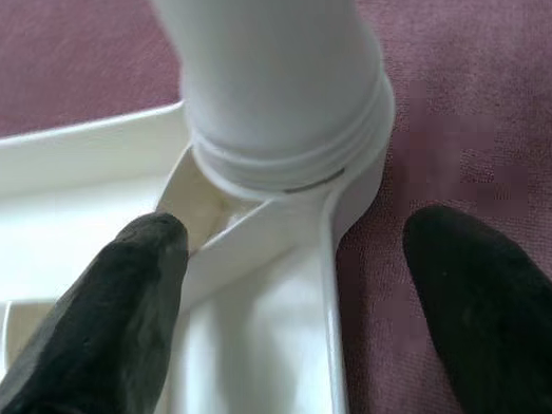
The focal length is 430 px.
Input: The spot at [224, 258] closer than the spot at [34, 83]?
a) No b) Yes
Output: b
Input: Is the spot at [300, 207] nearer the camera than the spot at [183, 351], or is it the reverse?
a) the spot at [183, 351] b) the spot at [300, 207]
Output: b
